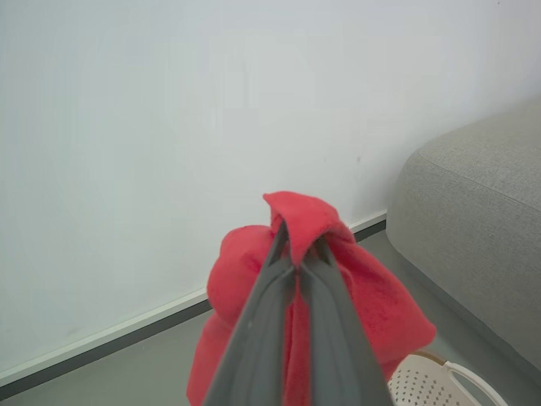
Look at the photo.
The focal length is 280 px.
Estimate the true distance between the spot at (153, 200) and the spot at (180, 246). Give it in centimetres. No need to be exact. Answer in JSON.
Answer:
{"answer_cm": 11}
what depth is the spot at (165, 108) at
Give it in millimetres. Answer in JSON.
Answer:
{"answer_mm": 434}
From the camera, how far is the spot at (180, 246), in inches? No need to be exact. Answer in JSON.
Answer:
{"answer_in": 22}
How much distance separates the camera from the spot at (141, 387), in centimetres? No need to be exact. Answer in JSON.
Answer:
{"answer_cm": 51}
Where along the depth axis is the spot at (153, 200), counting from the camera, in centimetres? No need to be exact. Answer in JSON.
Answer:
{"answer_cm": 49}
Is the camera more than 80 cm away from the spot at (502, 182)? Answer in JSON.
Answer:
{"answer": false}
